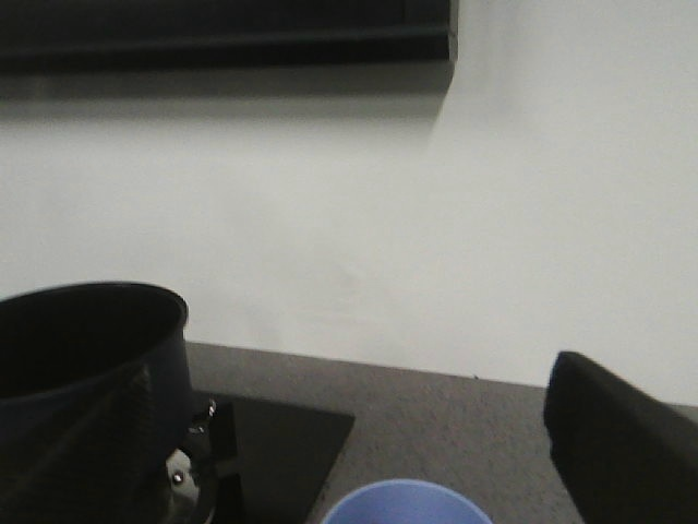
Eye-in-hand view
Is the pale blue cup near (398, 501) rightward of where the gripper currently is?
Yes
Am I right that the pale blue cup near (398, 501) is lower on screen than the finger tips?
Yes
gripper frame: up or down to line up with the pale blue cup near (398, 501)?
down
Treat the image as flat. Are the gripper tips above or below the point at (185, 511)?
Above
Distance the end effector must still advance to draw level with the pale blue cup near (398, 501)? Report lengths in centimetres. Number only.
11.7
